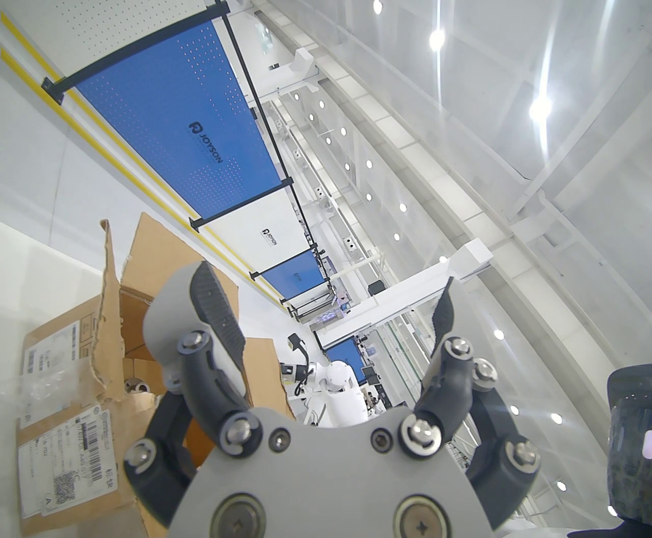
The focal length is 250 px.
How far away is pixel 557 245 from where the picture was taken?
13.298 ft

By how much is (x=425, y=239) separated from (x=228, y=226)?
5061 millimetres

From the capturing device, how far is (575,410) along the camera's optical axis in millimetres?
4314

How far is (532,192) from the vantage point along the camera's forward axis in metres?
3.97

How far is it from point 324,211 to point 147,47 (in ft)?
19.80

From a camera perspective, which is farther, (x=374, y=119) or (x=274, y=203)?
(x=374, y=119)

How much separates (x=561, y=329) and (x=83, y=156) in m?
6.55

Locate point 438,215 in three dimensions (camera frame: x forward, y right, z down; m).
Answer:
(5.807, 2.594, -1.284)

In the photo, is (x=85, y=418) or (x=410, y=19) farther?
(x=410, y=19)

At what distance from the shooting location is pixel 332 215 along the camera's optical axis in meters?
7.43

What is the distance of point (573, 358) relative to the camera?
396.9 cm

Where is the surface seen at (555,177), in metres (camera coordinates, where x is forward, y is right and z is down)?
(3.562, 3.500, -1.428)

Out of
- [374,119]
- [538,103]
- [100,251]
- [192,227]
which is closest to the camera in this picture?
[100,251]

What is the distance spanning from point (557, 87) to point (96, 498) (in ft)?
16.37

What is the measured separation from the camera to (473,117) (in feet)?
14.05

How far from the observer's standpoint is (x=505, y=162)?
4189 mm

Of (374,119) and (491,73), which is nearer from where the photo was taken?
(491,73)

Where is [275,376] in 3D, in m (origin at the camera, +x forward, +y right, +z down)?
(0.605, -0.138, 0.268)

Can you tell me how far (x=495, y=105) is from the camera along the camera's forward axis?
12.600 feet

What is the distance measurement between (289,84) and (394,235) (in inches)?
210.86

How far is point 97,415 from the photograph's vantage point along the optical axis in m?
0.23

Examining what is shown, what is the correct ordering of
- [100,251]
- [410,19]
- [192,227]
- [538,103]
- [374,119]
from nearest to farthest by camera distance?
[100,251] < [192,227] < [538,103] < [410,19] < [374,119]

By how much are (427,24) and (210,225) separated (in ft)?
17.18
